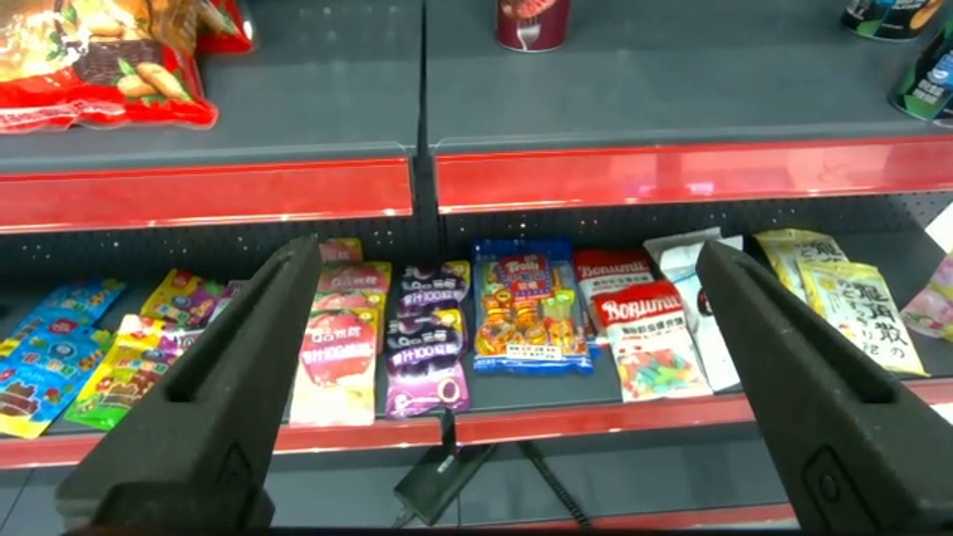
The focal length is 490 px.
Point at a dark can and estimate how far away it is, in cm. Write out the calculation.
Pixel: (527, 36)
Endpoints: (496, 26), (566, 26)
Span in pixels = 566 - 496 = 70 px
Physical span ~ 5.9 cm
Distance from the camera = focal length * physical span / span in pixels = 490 * 5.9 / 70 = 41.3 cm
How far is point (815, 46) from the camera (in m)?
0.41
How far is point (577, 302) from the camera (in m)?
0.67
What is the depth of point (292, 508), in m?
0.91
